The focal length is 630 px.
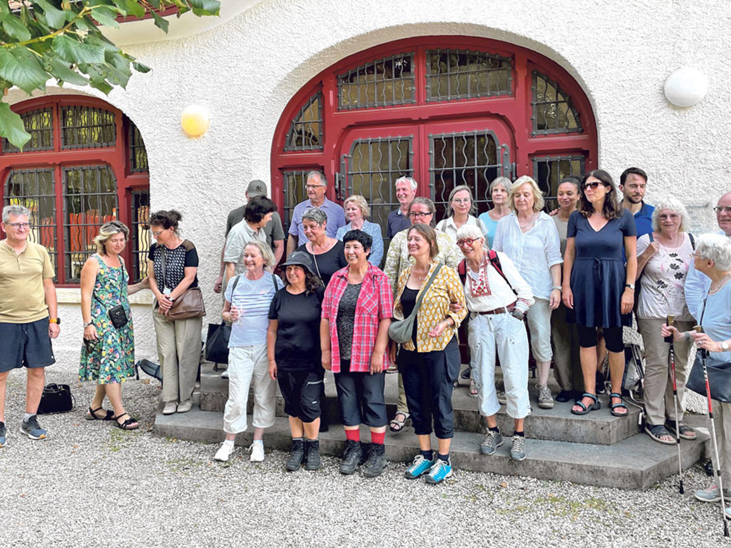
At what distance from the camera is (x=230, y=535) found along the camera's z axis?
3498mm

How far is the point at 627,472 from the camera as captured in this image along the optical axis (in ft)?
12.7

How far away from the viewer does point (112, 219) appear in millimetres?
7761

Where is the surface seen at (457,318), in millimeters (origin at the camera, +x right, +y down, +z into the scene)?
(592, 288, 4023)

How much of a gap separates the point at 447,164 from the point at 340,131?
3.96 ft

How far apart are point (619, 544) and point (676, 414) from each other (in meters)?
1.00

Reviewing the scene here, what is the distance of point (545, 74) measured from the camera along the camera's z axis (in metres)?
6.01

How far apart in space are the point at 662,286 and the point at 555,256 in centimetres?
76

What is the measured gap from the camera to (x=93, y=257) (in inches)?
209

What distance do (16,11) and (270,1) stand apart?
2.37 m

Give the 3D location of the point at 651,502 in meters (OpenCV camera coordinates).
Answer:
(1.71, 1.37, 3.71)

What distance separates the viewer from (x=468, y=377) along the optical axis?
212 inches

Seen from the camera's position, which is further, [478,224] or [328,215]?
[328,215]

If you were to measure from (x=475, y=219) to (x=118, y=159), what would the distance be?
478cm

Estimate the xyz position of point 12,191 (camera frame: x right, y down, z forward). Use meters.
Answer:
(-4.62, -1.08, 8.31)

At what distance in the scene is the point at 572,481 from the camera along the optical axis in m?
4.02

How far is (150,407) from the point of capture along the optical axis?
6.05 metres

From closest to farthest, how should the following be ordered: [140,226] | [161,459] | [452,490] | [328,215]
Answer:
1. [452,490]
2. [161,459]
3. [328,215]
4. [140,226]

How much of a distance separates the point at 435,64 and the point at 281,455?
4102 mm

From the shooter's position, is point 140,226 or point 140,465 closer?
point 140,465

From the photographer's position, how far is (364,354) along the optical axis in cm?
413

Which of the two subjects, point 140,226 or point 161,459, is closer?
point 161,459

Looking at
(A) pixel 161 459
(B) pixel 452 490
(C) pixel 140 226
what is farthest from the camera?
(C) pixel 140 226
